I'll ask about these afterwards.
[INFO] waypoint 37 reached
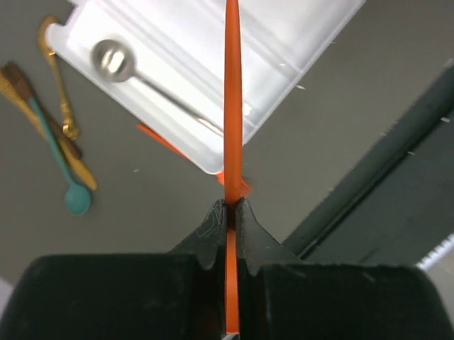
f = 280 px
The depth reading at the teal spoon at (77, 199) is 407mm.
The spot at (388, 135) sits 350mm from the camera.
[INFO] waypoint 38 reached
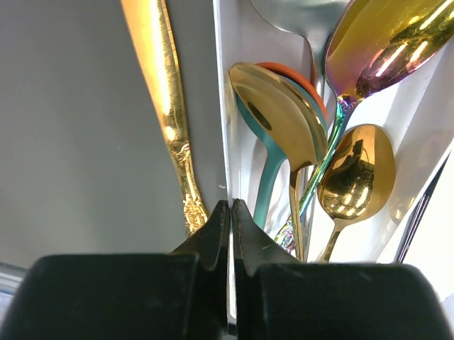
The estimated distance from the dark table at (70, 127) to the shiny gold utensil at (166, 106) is 69mm.
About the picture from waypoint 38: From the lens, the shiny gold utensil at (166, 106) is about 141mm away.
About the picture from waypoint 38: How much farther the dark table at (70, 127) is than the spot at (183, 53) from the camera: 44mm.
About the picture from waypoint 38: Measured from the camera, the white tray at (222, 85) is 120mm away.
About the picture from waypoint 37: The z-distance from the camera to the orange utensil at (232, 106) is 122mm.
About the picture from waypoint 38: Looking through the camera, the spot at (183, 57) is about 123mm away.
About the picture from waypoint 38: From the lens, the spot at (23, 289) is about 32mm away.
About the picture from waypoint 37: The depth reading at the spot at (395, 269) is 33mm.
